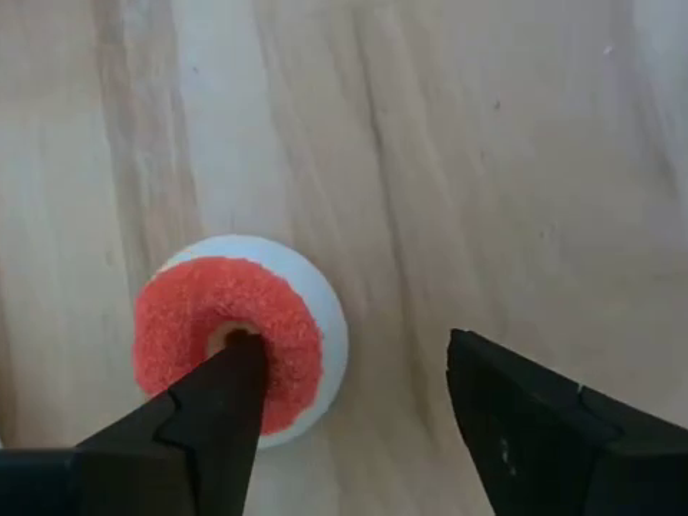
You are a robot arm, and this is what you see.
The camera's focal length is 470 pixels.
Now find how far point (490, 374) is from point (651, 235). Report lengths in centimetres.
From point (651, 235) to point (490, 374) it is 5.6 cm.
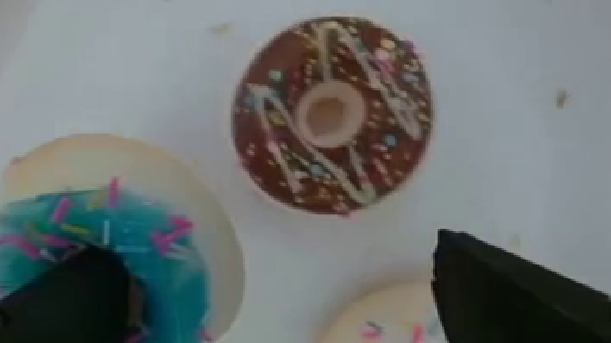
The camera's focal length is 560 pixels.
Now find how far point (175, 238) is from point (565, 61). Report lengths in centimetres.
From point (565, 61) to point (175, 238) it is 10.9 cm.
